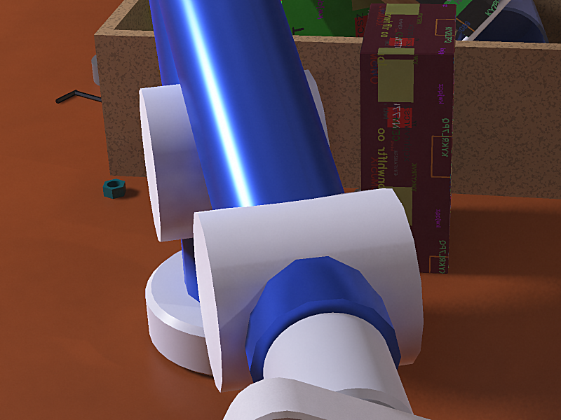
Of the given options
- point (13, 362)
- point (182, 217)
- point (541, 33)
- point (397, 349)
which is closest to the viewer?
point (397, 349)

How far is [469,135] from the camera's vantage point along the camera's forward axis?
95.2 cm

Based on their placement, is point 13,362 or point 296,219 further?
point 13,362

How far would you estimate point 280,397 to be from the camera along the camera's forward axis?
50.4cm

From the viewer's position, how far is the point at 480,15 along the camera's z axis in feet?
3.40

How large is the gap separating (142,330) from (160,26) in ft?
0.65

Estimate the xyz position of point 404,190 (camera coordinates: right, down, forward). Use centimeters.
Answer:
(8.3, -1.3, 84.8)

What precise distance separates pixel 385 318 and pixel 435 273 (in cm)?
28.8

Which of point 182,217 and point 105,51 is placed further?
point 105,51

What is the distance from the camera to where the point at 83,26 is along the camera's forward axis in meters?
1.33

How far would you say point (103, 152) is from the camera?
106.6cm

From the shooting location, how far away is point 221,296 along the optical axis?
60.8cm

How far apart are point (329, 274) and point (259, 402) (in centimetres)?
11.4

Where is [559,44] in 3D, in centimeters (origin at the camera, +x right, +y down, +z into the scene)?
(20.0, -11.9, 91.6)

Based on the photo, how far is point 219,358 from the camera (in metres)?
0.63

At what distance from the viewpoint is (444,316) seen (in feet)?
2.72

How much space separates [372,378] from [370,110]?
0.32 meters
